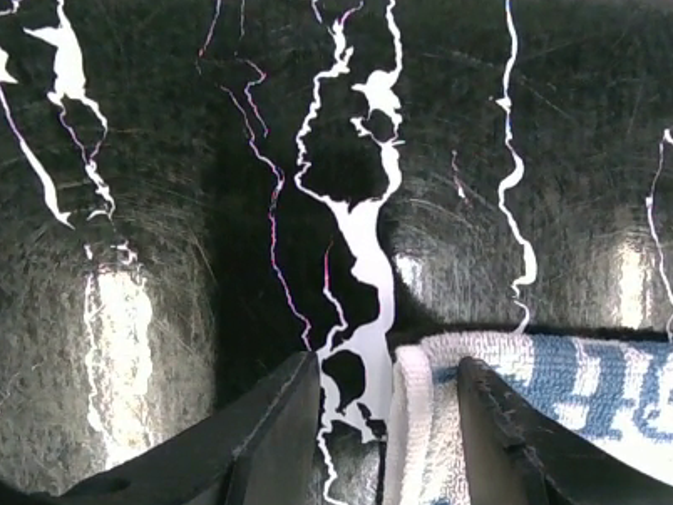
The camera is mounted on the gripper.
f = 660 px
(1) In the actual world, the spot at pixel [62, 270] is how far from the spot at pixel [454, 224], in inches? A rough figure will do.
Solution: Around 3 inches.
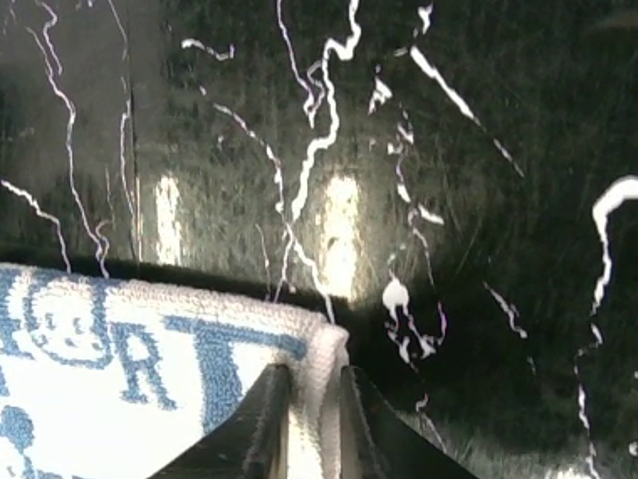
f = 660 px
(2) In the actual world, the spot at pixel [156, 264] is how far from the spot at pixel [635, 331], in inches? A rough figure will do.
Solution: Around 4 inches.
